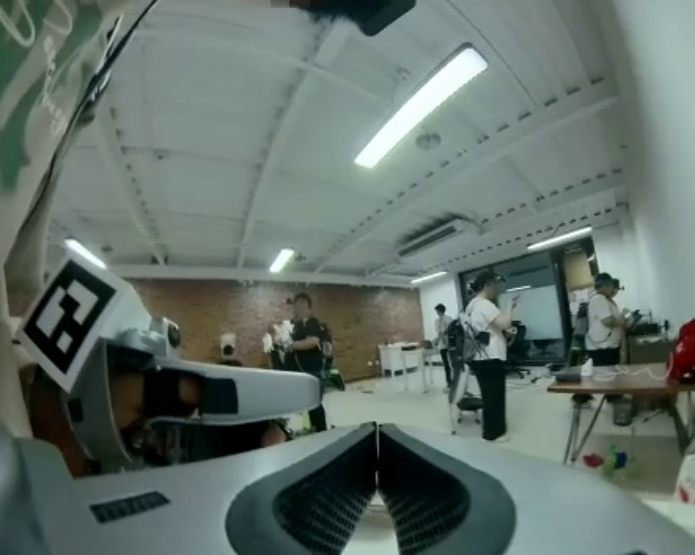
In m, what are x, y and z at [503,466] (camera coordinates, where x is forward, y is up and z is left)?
(0.052, -0.060, -0.049)

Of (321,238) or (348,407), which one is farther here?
(321,238)

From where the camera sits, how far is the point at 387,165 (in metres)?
2.508

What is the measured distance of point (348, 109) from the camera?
177.9 cm

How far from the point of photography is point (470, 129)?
194.0 cm

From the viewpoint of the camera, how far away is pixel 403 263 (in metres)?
4.926

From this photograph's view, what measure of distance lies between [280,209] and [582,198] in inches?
169.82

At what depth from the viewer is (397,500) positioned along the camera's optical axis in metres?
0.072

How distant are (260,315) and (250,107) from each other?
3810 mm

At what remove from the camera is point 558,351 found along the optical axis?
3.495m

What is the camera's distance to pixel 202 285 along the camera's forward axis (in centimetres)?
437.1

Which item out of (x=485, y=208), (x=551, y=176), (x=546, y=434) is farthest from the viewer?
(x=485, y=208)

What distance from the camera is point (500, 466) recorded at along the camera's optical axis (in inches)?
2.06

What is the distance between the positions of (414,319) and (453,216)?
2584 mm

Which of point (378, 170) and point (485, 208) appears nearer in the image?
point (378, 170)

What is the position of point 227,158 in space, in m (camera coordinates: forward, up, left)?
(2.201, 1.206, 1.212)

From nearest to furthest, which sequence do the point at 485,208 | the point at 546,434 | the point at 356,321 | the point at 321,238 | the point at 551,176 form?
the point at 546,434 → the point at 551,176 → the point at 485,208 → the point at 321,238 → the point at 356,321

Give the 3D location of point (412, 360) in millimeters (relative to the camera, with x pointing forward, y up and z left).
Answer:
(5006, -1886, -1466)

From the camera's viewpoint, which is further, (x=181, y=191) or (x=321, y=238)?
(x=321, y=238)

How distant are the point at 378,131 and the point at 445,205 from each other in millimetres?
2137

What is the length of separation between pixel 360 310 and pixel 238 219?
3196mm

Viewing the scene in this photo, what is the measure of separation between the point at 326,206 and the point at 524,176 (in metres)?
2.671

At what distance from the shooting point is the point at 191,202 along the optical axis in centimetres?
277.2
